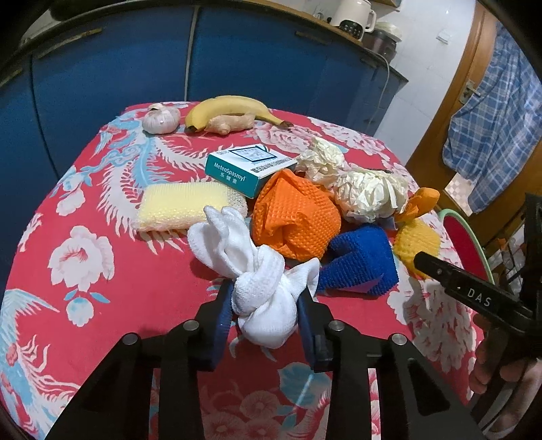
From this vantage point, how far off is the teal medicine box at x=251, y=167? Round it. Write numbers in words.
sixteen centimetres
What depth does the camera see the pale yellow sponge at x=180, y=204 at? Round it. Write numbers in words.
fourteen centimetres
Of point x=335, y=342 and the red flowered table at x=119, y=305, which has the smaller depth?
point x=335, y=342
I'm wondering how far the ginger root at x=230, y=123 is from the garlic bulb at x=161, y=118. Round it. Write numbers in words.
nine centimetres
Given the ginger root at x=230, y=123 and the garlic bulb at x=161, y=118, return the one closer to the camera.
the garlic bulb
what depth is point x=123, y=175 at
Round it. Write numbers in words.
eighteen centimetres
